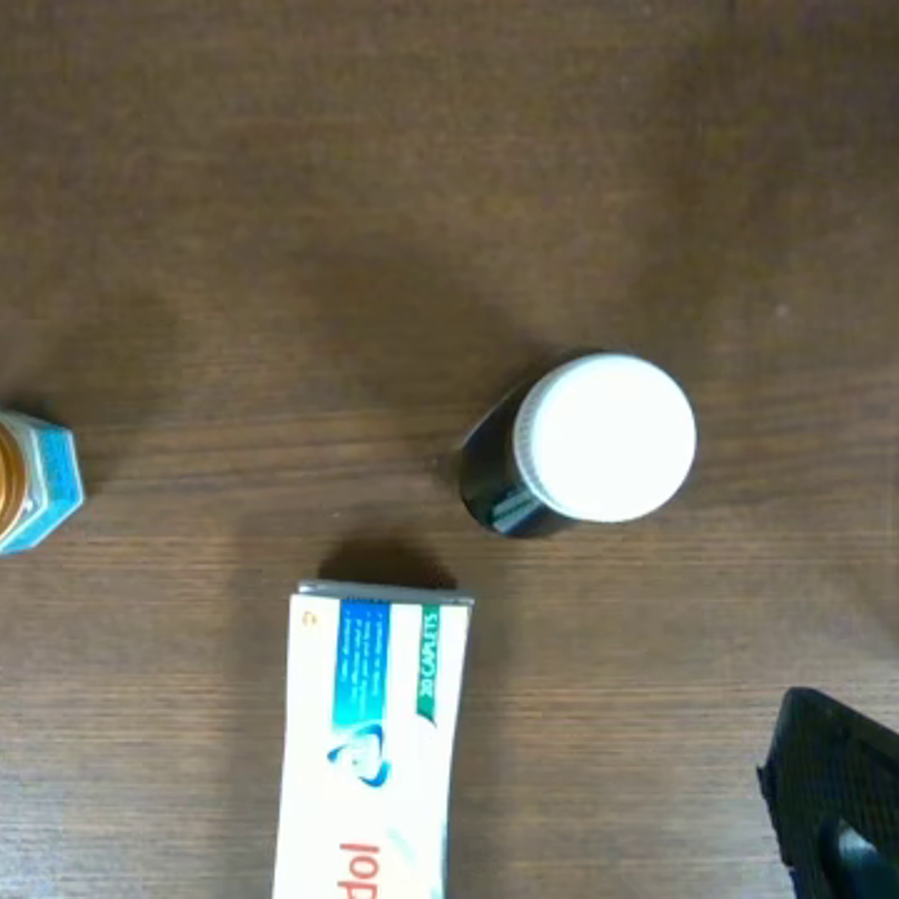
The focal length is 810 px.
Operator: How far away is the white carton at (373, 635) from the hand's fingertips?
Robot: ~0.128 metres
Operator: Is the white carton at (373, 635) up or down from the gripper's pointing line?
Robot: down
